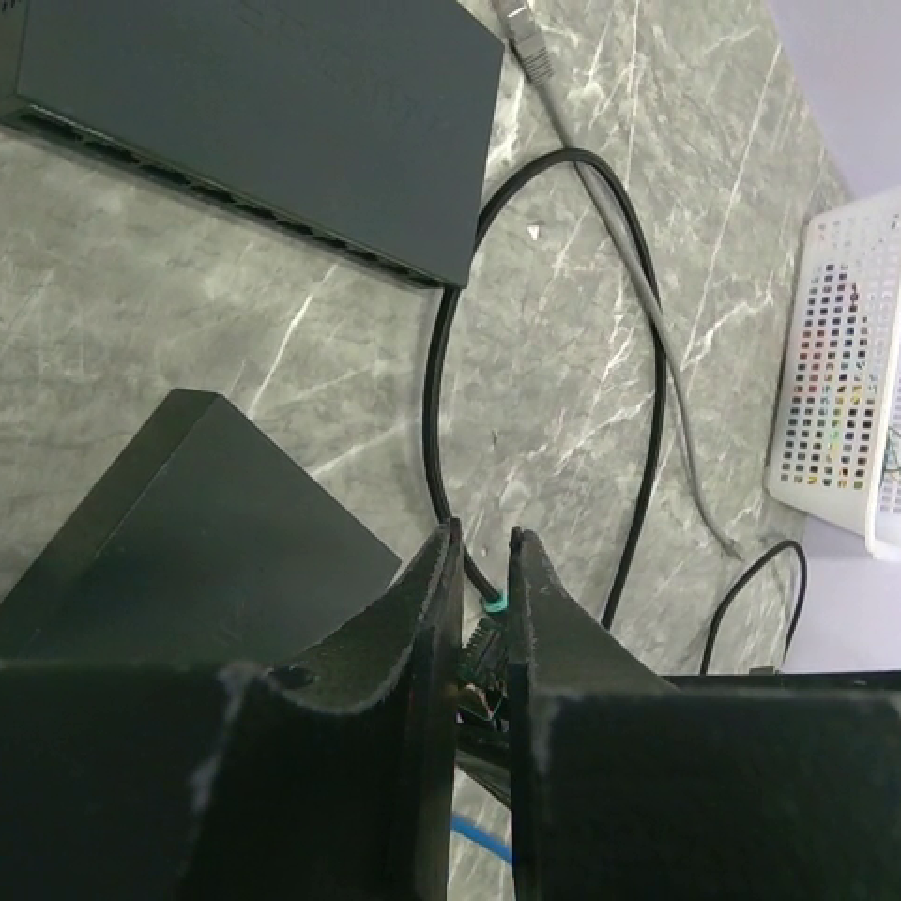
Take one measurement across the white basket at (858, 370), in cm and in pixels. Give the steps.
Physical size ≈ 29.9 cm
Edges: (840, 527), (880, 193)
Size in pixels = √((880 − 840)² + (527 − 193)²) = 336 px
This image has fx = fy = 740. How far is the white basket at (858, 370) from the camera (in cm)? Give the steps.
Depth = focal length × physical size / size in pixels = 740 × 29.9 / 336 = 65.9 cm
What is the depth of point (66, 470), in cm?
20.1
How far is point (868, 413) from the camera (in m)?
0.621
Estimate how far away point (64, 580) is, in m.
0.185
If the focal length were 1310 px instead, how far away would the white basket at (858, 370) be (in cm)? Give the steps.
Depth = focal length × physical size / size in pixels = 1310 × 29.9 / 336 = 116.6 cm
